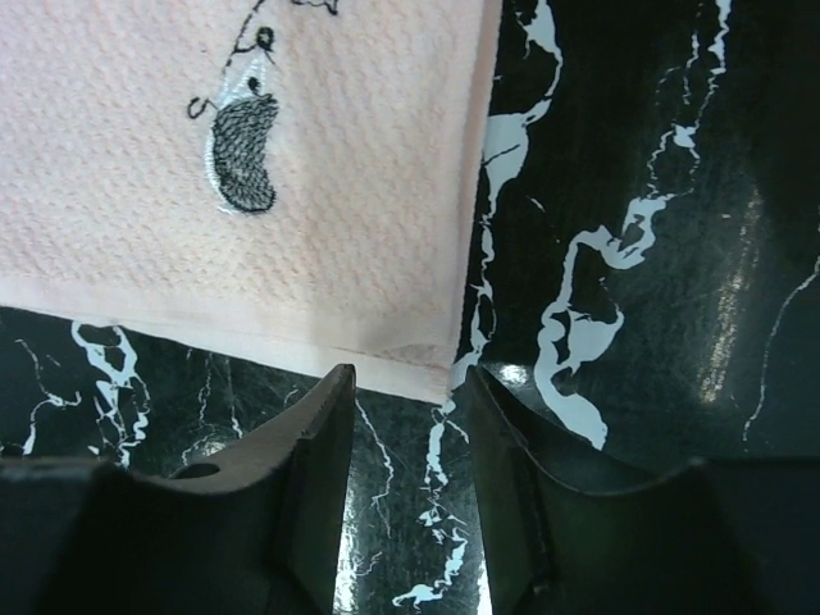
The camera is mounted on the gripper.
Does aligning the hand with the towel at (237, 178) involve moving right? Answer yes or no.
No
